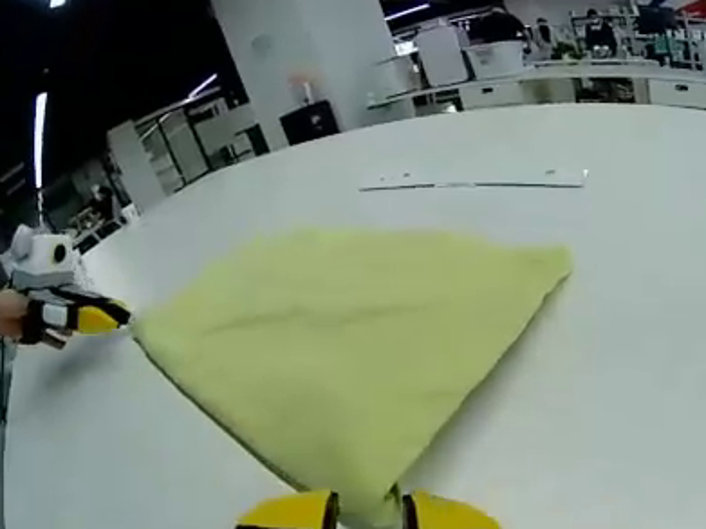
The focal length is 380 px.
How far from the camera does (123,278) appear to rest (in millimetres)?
615

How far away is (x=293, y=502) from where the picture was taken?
89 mm

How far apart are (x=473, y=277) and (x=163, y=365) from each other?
25.0 cm

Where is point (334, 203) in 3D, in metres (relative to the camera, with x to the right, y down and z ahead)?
(-0.025, -0.085, 0.518)

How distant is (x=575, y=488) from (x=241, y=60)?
12.030 ft

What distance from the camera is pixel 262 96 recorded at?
10.022ft

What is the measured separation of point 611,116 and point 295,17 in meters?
2.520

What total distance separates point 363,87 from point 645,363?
2.882 metres

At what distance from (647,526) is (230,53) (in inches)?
151.64

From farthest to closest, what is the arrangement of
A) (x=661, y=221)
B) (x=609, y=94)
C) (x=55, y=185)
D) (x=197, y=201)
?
(x=55, y=185), (x=609, y=94), (x=197, y=201), (x=661, y=221)

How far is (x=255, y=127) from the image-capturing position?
3.422m

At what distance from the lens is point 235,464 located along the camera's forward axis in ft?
0.552

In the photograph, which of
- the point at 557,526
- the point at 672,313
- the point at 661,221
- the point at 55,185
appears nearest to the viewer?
the point at 557,526

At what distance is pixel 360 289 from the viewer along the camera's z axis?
0.904ft

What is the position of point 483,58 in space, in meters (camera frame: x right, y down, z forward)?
(0.722, -1.205, 1.868)

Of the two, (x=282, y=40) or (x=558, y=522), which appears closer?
(x=558, y=522)

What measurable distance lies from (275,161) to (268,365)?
1.038 metres

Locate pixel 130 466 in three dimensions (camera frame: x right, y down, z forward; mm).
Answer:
(-143, 123, 186)

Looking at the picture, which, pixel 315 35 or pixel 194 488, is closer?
pixel 194 488

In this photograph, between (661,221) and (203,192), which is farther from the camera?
(203,192)

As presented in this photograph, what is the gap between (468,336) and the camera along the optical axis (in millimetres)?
193

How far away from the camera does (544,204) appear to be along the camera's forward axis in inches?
12.49

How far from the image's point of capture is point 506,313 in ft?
0.643
